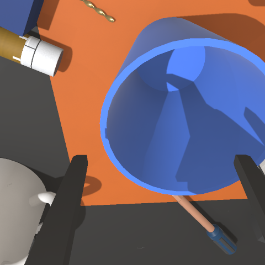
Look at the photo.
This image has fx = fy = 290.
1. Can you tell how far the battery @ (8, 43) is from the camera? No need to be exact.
19 cm
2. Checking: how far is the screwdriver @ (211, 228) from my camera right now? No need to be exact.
30 cm
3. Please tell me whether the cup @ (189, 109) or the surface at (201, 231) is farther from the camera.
The surface at (201, 231)
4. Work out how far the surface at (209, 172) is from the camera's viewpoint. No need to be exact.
16 cm
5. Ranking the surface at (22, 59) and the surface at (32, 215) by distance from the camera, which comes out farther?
The surface at (32, 215)
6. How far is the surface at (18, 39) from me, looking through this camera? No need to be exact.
20 cm
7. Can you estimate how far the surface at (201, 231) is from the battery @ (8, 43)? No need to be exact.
26 cm
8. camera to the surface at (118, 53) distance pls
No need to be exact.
22 cm
